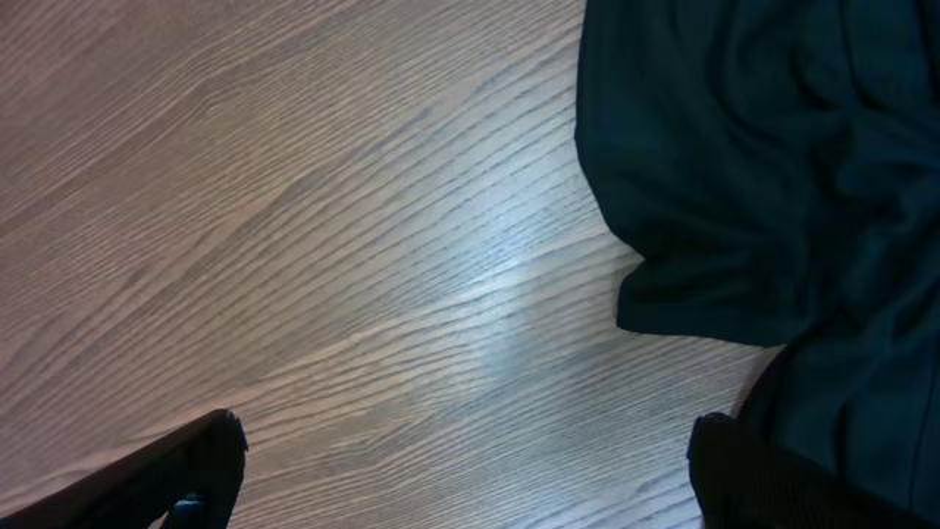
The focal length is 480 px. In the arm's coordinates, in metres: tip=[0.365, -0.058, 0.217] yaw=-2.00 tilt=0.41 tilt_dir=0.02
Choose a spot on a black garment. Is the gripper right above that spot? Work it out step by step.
Black garment: at (758, 116)
Going straight down, the gripper lands at: (530, 295)
Error right in the picture ≈ 0.128 m
Error up in the picture ≈ 0.107 m
Picture right, in the arm's axes = (cos(yaw), sin(yaw)) = (cos(-2.00), sin(-2.00)) = (-0.416, -0.909)
Picture up, in the arm's axes = (-sin(yaw), cos(yaw)) = (0.909, -0.416)
Move = error right × picture right + error up × picture up = 0.128 × (-0.416, -0.909) + 0.107 × (0.909, -0.416) = (0.044, -0.161) m
New position = tip + move = (0.365, -0.058) + (0.044, -0.161) = (0.409, -0.219) m
Distance to move = √(0.044² + (-0.161)²) = 0.167 m
Lined up (within 0.02 m)? 0.167 ≥ 0.02, so no
